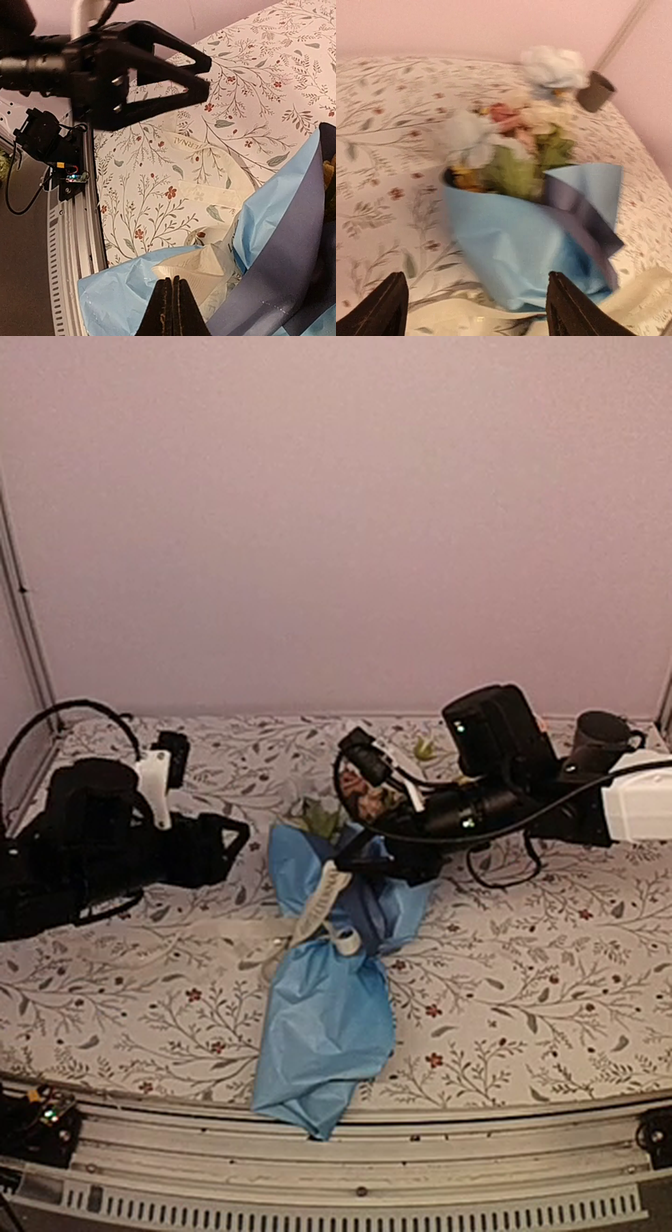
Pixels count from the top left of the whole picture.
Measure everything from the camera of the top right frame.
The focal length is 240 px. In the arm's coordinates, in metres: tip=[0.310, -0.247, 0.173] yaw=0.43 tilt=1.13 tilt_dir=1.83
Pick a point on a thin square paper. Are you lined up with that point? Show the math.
Thin square paper: pixel (520, 245)
Where the gripper would land if it went straight down: (424, 305)
Error right in the picture: about 0.065 m
Error up in the picture: about 0.048 m
Picture right, in the arm's axes = (cos(yaw), sin(yaw)) = (cos(0.43), sin(0.43)) = (0.909, 0.417)
Picture up, in the arm's axes = (-sin(yaw), cos(yaw)) = (-0.417, 0.909)
Move = error right * picture right + error up * picture up = 0.065 * (0.909, 0.417) + 0.048 * (-0.417, 0.909) = (0.039, 0.071) m
Target = tip + move = (0.310, -0.247) + (0.039, 0.071) = (0.349, -0.176) m
Distance to move = sqrt(0.039^2 + 0.071^2) = 0.081 m
Lined up (within 0.02 m)? 0.081 >= 0.02, so no
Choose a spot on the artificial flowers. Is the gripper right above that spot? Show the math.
Artificial flowers: pixel (513, 140)
Where the gripper would land if it went straight down: (424, 305)
Error right in the picture: about 0.059 m
Error up in the picture: about 0.151 m
Picture right, in the arm's axes = (cos(yaw), sin(yaw)) = (cos(0.43), sin(0.43)) = (0.909, 0.417)
Picture up, in the arm's axes = (-sin(yaw), cos(yaw)) = (-0.417, 0.909)
Move = error right * picture right + error up * picture up = 0.059 * (0.909, 0.417) + 0.151 * (-0.417, 0.909) = (-0.009, 0.162) m
Target = tip + move = (0.310, -0.247) + (-0.009, 0.162) = (0.301, -0.085) m
Distance to move = sqrt((-0.009)^2 + 0.162^2) = 0.162 m
Lined up (within 0.02 m)? 0.162 >= 0.02, so no
